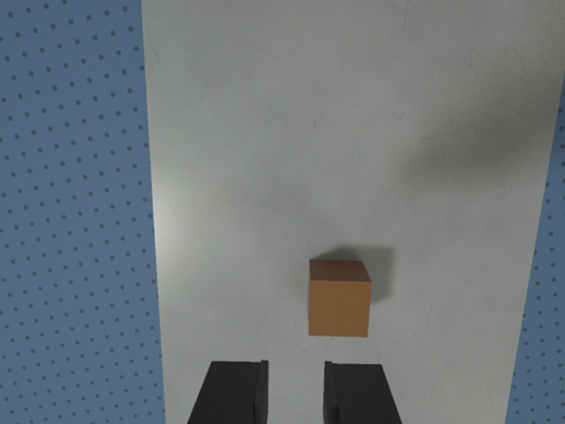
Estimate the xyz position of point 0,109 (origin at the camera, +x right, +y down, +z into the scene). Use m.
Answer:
(-0.153, -0.055, 0.209)

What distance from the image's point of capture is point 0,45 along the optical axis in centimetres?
20.2

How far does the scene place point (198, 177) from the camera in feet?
0.69

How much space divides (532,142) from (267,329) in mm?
185

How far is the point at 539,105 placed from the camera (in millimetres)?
194

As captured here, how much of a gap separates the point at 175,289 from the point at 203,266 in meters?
0.02

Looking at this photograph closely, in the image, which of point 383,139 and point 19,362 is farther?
point 19,362

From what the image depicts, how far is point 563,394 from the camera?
0.23 metres

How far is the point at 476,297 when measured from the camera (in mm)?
219

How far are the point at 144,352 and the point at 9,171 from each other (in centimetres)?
13.1

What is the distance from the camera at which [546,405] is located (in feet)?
0.77

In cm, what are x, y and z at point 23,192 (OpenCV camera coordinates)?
(-14.7, -1.1, 21.9)

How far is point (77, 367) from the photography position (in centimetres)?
24.2

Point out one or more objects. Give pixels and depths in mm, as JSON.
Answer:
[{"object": "cube", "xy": [338, 299], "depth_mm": 190}]

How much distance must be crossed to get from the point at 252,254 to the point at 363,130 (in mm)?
94

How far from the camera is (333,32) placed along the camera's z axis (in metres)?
0.19

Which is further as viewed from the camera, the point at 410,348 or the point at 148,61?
the point at 410,348
